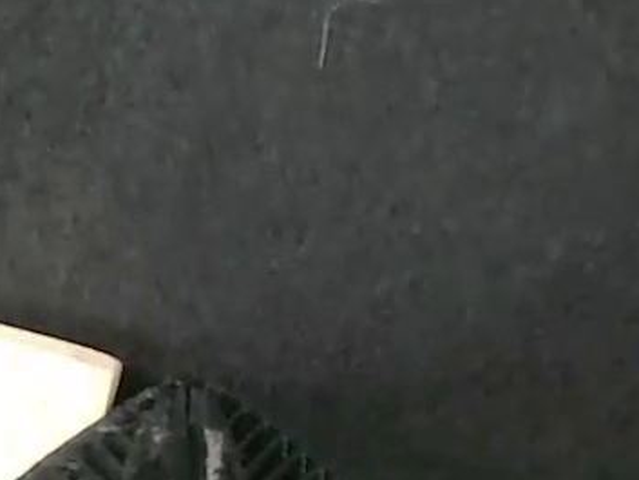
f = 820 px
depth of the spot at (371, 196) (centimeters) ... 12
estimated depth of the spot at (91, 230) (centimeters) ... 11
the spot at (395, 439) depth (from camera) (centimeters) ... 12
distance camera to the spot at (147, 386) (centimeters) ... 11
